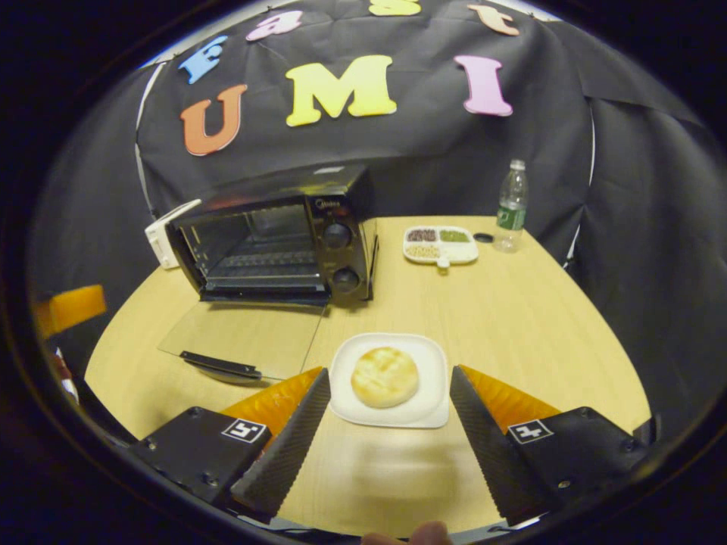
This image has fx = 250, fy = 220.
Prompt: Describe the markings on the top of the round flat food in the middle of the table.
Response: Pale with golden-brown toasted patches

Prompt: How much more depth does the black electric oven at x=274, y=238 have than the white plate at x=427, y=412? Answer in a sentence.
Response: The depth offset of the black electric oven at x=274, y=238 relative to the white plate at x=427, y=412 is 33.5 cm.

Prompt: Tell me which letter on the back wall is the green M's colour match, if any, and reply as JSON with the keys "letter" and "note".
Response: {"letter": "S", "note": "The M is yellow, not green; the S in the top row is also yellow."}

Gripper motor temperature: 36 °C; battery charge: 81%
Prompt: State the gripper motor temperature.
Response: 36 °C

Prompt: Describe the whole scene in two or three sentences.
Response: A gripper with two dark, ridged fingers and orange parts reaches over a light wooden table towards a round flat bread on a white plate. Behind it are a black toaster oven with its glass door open, a divided dish of small foods and a clear plastic bottle with a green label. Colourful letters spelling "Fast UMI" hang on a black cloth backdrop.

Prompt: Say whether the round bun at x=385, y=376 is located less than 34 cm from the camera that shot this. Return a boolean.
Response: True

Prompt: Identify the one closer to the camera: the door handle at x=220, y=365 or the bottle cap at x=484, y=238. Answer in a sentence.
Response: Comparing the door handle at x=220, y=365 and the bottle cap at x=484, y=238, the smaller distance from the camera belongs to the door handle.

